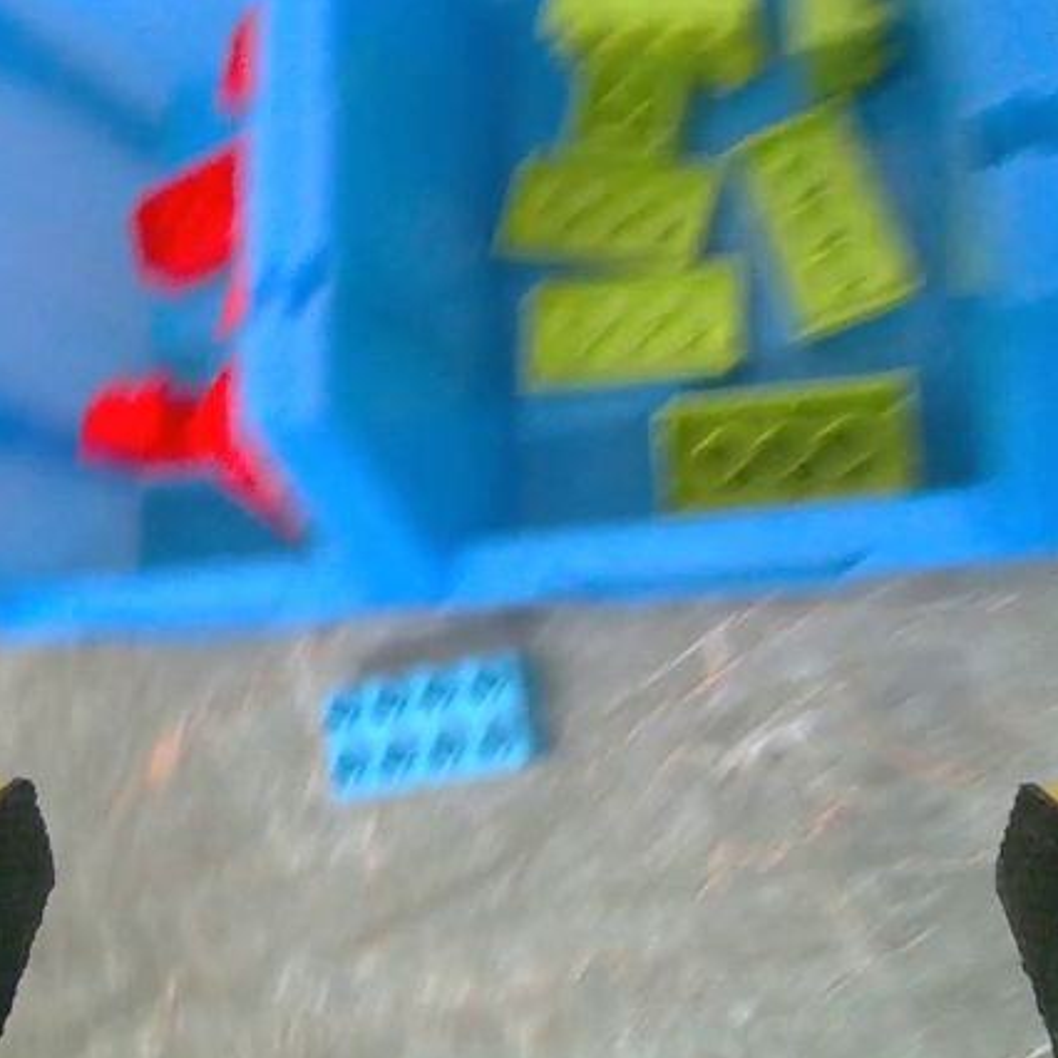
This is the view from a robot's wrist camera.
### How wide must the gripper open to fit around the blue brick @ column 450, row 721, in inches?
1.3in

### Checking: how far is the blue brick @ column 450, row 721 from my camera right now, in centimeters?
28.0cm

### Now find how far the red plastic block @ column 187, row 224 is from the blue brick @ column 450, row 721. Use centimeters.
20.3cm

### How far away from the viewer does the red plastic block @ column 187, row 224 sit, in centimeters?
35.2cm

